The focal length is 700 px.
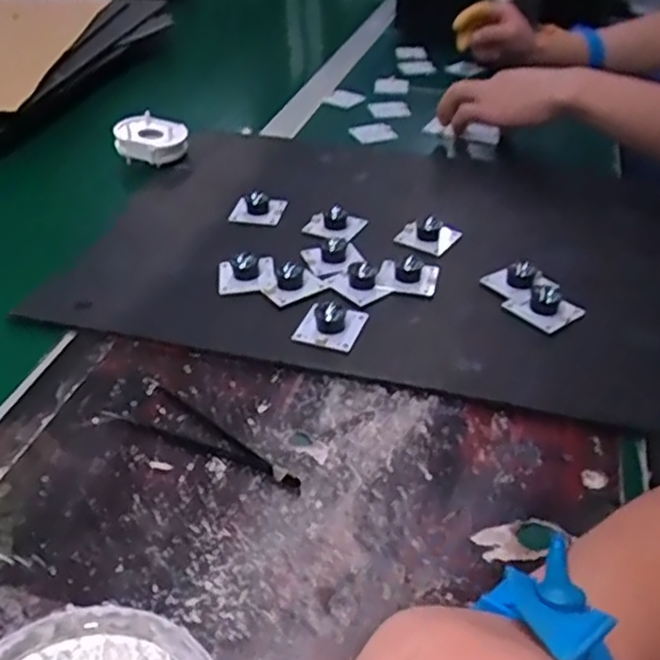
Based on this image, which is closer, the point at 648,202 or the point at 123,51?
the point at 648,202

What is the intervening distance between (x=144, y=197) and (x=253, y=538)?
47.2 centimetres

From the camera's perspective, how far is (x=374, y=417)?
433mm

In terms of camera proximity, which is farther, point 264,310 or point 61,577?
point 264,310

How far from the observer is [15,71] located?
1.026 m

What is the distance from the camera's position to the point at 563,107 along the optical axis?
713mm

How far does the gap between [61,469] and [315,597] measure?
0.167 meters

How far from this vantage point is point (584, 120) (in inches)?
28.07

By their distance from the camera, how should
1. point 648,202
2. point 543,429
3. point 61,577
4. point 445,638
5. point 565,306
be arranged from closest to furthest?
point 445,638 → point 61,577 → point 543,429 → point 565,306 → point 648,202

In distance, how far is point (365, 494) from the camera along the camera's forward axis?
0.387 m

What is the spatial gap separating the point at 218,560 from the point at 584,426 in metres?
0.226

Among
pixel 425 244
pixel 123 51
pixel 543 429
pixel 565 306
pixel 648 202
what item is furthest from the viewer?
pixel 123 51

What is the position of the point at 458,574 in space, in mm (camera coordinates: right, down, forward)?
(64, 122, 347)

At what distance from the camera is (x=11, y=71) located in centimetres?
102.5

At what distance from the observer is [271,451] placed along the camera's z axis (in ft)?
1.351

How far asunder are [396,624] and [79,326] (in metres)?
0.381

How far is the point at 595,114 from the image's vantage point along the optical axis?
2.251 feet

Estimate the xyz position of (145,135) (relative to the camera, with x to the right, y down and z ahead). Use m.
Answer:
(-0.190, -0.200, 0.715)

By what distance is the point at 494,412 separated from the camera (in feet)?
1.419

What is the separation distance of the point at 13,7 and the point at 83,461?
884 millimetres

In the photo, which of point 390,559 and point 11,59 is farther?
point 11,59

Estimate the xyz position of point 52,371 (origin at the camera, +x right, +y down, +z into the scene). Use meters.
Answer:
(-0.188, 0.028, 0.471)
